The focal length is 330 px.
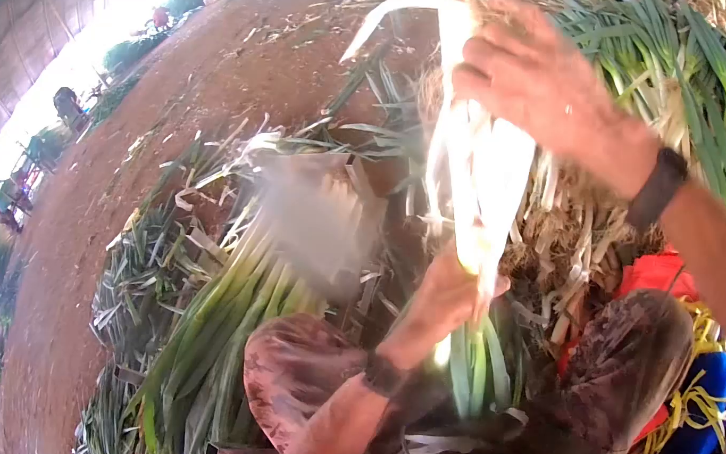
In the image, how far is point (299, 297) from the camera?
0.629 meters

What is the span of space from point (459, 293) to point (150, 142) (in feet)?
9.333

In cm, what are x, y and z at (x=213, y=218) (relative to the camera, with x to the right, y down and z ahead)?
(-68.9, -5.3, 138.5)

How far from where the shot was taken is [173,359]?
21.01 inches

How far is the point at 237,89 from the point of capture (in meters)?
2.029

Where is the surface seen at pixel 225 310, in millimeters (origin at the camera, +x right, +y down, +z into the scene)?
(-287, 160, 611)

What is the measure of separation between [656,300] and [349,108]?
54.68 inches

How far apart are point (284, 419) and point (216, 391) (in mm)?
170

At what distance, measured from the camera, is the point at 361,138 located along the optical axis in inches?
50.63

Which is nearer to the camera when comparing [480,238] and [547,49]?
[547,49]

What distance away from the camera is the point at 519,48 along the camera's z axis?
0.605 ft

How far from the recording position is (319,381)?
0.401m

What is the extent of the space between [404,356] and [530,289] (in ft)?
1.873

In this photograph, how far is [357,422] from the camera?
29.6cm

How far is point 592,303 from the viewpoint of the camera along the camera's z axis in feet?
2.188

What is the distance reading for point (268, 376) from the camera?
0.398 metres

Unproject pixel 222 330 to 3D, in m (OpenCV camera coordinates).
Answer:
(-0.290, 0.196, 0.591)

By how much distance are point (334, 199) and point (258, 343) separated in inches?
17.74

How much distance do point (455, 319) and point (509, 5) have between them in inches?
11.13
